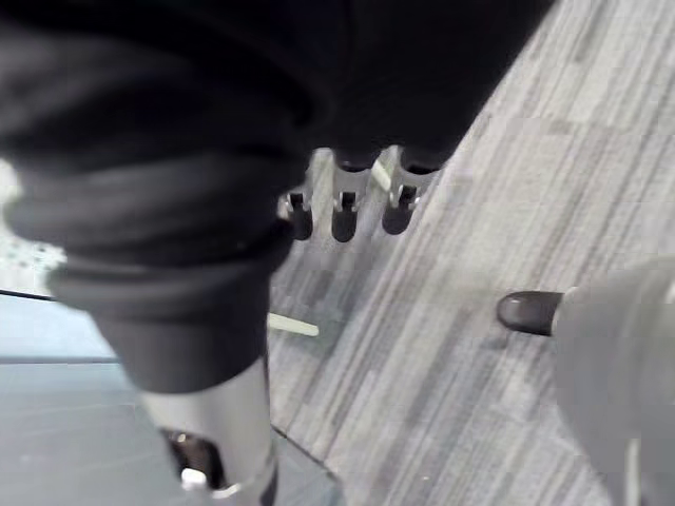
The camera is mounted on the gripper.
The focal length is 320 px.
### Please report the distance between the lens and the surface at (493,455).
approximately 20.4 inches

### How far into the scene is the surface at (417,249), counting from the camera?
approximately 24.6 inches

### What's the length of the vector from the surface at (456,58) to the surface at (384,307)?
approximately 23.8 inches

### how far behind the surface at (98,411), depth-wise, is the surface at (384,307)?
approximately 6.0 inches

